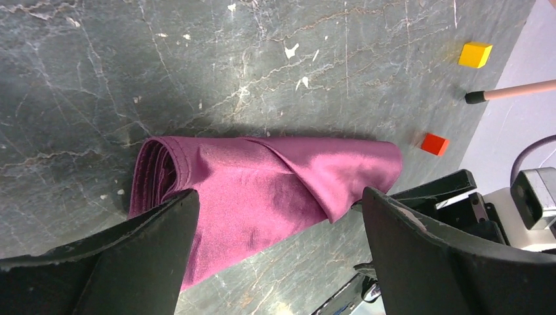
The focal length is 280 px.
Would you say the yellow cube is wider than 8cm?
no

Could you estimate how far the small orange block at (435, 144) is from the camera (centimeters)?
~40.0cm

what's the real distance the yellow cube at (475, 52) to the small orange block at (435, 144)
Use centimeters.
~12.5cm

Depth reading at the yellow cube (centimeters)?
~35.0cm

